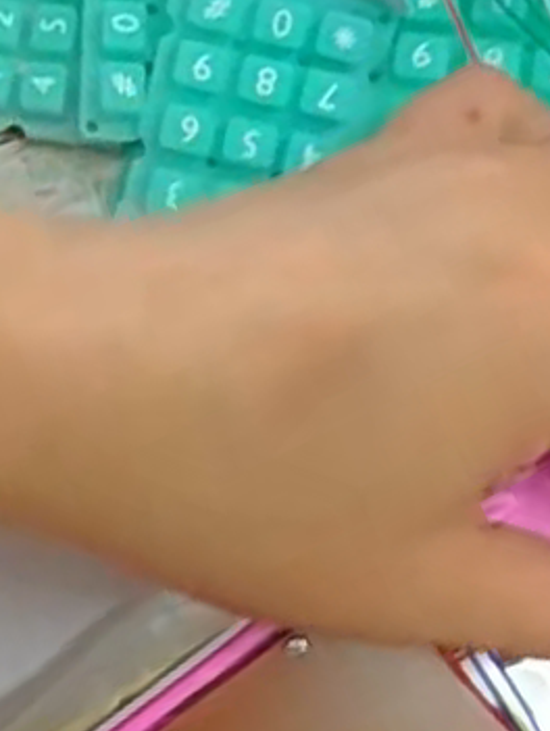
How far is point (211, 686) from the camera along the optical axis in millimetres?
235

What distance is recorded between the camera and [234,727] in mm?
234

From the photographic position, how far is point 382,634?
195 mm

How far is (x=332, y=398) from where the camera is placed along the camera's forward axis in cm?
17.6

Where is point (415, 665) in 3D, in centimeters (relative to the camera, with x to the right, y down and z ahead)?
(2.6, 5.5, 23.8)

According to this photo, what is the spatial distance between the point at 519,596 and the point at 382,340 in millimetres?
55

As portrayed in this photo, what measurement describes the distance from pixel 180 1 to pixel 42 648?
5.69 inches

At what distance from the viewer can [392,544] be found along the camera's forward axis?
184mm

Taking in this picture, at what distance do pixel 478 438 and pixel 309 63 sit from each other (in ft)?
0.412

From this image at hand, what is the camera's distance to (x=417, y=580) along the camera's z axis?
190 mm

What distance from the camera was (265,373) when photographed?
177 mm

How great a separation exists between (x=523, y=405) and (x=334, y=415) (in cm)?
2.7

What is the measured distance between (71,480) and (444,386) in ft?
0.180

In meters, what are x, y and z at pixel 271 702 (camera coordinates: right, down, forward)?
(-0.001, 0.061, 0.235)

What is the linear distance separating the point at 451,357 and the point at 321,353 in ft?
0.060

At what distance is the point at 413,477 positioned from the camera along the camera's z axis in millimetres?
178

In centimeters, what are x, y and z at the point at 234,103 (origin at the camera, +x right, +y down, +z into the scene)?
(-0.9, -5.8, 27.5)

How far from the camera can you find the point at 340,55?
0.274 m
